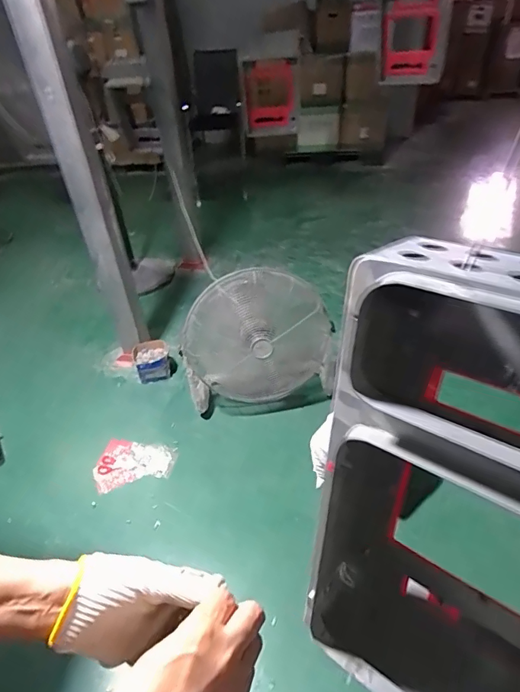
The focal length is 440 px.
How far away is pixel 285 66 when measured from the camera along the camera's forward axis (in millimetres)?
2399

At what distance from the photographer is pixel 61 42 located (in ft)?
4.207

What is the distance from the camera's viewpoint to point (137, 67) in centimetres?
228.3

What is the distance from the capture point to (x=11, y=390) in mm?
1808

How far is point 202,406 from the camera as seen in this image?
1626 mm

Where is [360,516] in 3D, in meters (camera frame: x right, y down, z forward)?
(0.153, 0.259, 0.668)

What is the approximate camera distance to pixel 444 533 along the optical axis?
4.029 ft

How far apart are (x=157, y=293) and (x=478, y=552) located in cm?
180.8

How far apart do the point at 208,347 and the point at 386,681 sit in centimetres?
114.8

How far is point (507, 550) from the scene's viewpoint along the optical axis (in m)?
1.125

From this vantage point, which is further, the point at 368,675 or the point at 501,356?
the point at 368,675

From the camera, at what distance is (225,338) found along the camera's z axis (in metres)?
1.560

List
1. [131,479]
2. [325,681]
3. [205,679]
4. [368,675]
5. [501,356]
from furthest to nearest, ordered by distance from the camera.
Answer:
[131,479] > [325,681] > [368,675] > [501,356] > [205,679]

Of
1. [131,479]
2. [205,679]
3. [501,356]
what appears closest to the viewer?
[205,679]

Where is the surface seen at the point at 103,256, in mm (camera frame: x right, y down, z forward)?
(-580, -333, 1638)

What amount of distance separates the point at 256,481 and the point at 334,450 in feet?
3.436

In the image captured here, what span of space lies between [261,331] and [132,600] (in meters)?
1.250

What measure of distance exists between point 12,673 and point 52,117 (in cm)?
155.7

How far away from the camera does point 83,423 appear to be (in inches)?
67.82

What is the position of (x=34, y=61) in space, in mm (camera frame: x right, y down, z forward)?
(-647, -814, 1262)

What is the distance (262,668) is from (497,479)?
3.097ft

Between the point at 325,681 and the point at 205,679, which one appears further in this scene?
the point at 325,681
